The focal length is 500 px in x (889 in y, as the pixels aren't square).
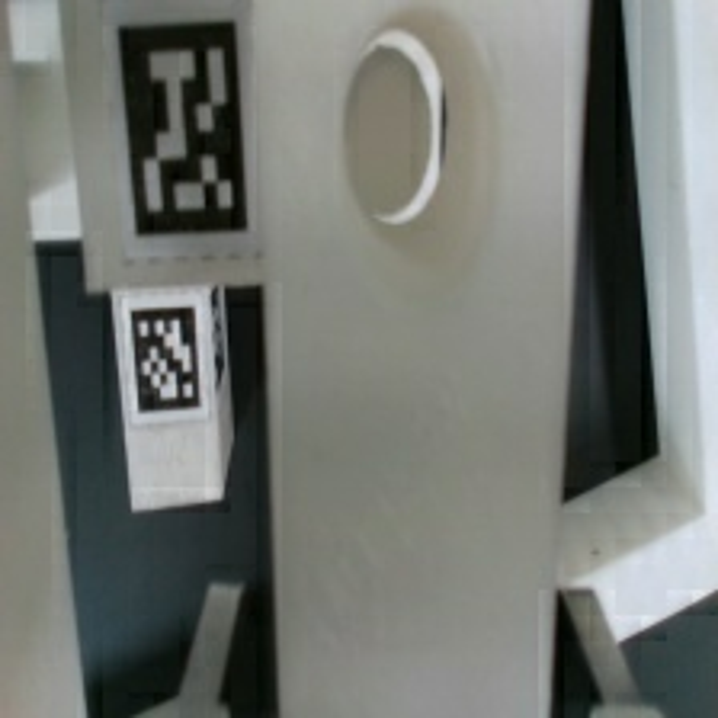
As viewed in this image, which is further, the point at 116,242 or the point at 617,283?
the point at 617,283

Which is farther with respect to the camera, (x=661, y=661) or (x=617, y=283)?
(x=661, y=661)

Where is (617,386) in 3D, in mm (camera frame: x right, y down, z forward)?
(103, 8, 208)

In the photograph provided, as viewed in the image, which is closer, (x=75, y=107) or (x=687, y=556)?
(x=75, y=107)

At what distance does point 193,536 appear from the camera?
0.703 ft

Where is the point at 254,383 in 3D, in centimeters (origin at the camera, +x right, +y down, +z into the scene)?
(-4.4, 0.7, 20.4)

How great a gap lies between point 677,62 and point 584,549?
10.0 centimetres

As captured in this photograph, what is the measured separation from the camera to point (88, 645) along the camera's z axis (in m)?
0.22

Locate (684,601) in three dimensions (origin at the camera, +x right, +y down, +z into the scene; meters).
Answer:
(0.120, 0.052, 0.190)

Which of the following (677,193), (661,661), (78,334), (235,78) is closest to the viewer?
(235,78)

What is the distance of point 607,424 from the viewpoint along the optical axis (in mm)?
210

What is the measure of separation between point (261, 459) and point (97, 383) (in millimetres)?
66

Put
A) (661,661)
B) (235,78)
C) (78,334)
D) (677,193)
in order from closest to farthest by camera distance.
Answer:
(235,78)
(677,193)
(78,334)
(661,661)

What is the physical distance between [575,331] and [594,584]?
5.5 centimetres

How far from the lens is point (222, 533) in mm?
215

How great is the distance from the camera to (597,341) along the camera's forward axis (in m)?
0.20

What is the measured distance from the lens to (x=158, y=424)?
17.5 centimetres

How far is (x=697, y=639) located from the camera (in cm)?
23.0

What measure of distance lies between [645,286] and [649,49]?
5.2 centimetres

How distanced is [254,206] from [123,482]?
0.14 metres

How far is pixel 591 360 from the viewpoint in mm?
206

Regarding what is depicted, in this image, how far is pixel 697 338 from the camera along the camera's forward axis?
6.99 inches

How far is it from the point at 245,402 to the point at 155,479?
3.9 cm
